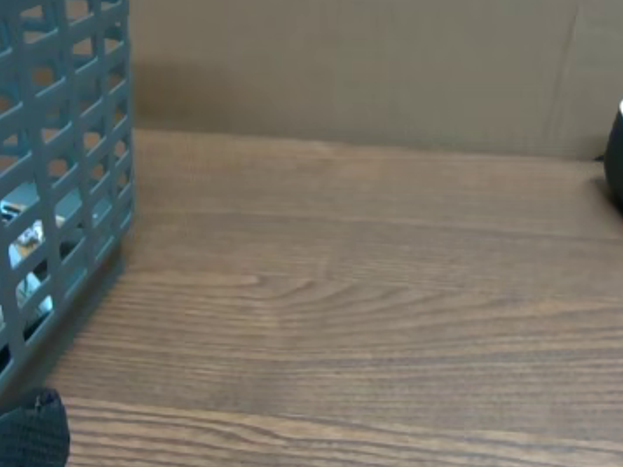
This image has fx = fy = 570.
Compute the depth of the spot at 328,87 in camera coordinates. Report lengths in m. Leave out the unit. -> 0.601
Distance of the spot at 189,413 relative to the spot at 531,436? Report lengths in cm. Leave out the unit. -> 18.0
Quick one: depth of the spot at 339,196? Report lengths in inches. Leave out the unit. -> 20.4
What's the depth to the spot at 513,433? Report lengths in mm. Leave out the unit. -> 294
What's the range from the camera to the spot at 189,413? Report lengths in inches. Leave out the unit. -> 12.1
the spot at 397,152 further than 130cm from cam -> Nope
